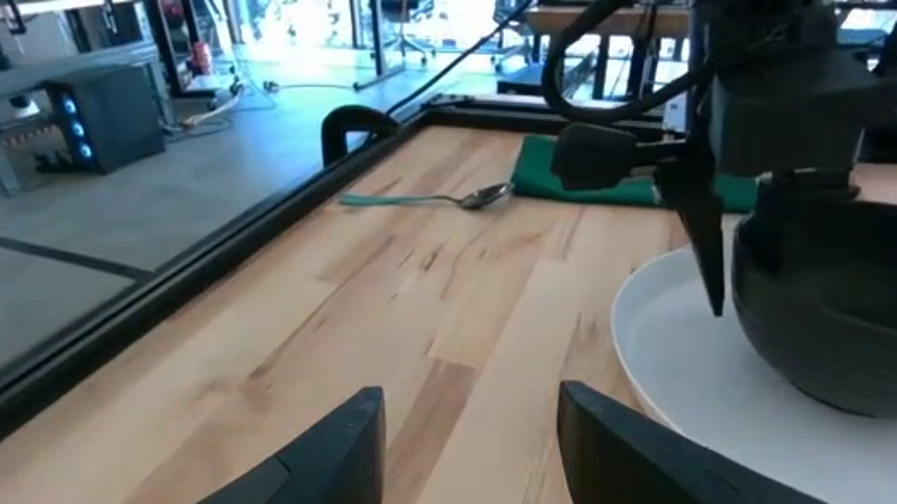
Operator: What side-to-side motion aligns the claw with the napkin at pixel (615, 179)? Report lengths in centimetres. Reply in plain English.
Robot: The left/right gap between the gripper fingers and the napkin at pixel (615, 179) measures 9.0cm right.
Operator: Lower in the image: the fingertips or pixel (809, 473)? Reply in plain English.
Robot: Pixel (809, 473) is lower in the image.
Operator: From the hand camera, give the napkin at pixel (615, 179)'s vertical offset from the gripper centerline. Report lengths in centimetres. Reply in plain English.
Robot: In the gripper frame, the vertical correction needed to align with the napkin at pixel (615, 179) is 2.3cm up.
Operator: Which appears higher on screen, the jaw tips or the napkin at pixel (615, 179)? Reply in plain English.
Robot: The napkin at pixel (615, 179) is higher in the 2D image.
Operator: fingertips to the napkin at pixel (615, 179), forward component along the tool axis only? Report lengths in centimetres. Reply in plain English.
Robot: To be level with the napkin at pixel (615, 179), the gripper must still advance 19.2cm.
